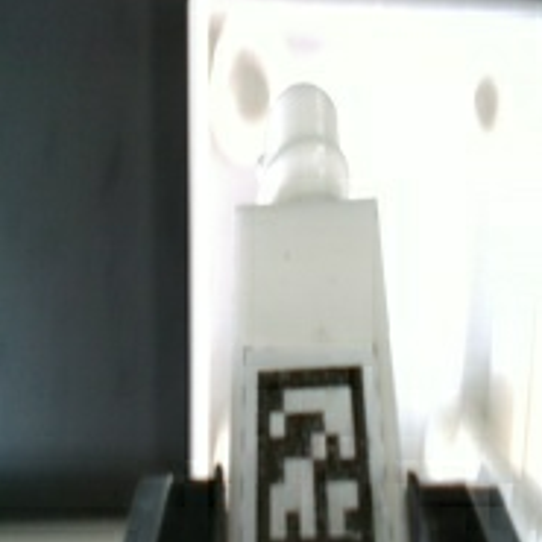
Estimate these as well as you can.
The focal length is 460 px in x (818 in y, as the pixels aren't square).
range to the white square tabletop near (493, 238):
24.8 centimeters
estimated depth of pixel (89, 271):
23.9 centimeters
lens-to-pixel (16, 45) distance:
22.7 centimeters
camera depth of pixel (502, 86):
23.7 centimeters
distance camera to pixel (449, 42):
23.3 centimeters
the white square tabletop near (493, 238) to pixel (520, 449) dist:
6.4 centimeters
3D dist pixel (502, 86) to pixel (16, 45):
24.3 centimeters
